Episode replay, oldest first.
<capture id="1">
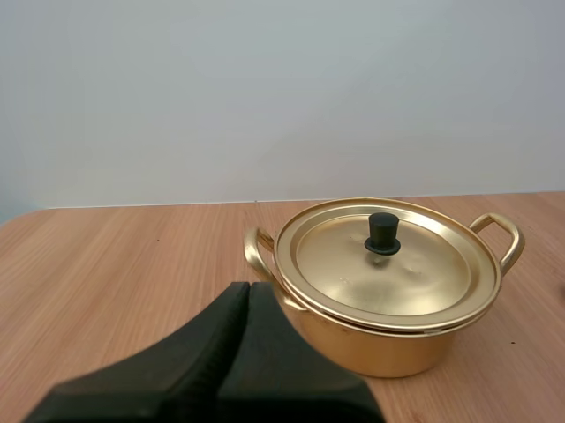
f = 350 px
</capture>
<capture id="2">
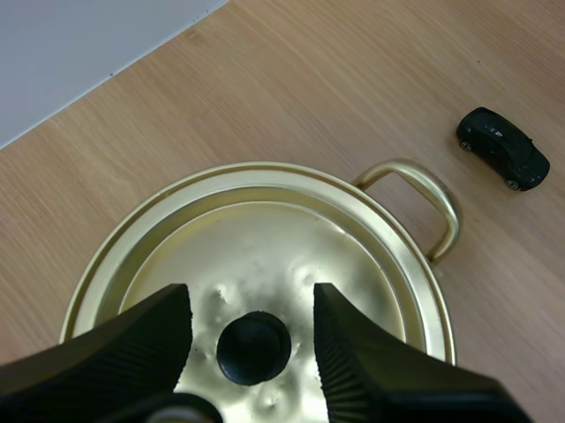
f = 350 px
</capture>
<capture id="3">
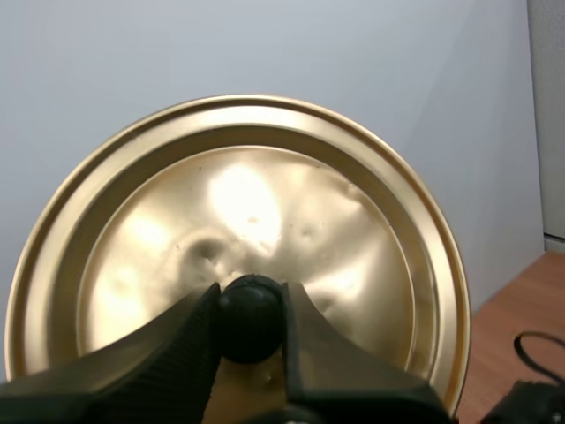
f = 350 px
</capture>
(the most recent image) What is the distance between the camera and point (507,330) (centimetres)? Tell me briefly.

62.5 cm from the camera.

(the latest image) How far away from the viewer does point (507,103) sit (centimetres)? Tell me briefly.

Depth: 58.7 cm.

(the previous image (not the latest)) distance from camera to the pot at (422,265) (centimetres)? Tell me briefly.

Somewhere near 15.9 cm.

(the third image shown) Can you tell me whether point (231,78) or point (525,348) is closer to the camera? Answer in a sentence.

The closer one is point (231,78).

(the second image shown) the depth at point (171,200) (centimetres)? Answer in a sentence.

I'd say 16.9 cm.

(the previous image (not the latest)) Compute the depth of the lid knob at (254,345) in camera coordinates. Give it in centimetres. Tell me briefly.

Roughly 12.6 cm.

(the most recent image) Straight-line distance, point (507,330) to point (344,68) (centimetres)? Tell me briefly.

Around 55.4 cm, point to point.

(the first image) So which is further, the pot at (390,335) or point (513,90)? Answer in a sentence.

Point (513,90) is the farther one.

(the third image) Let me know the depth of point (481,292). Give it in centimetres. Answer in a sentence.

It's 68.3 cm away.

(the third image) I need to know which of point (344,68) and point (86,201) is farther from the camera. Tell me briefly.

Point (344,68), I'd say.

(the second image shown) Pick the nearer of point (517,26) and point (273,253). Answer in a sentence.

Point (273,253) is in front.

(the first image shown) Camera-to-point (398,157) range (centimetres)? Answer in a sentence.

I'd estimate 48.3 cm.

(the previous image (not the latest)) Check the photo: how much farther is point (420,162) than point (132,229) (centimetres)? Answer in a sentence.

Point (420,162) is farther by 8.8 cm.

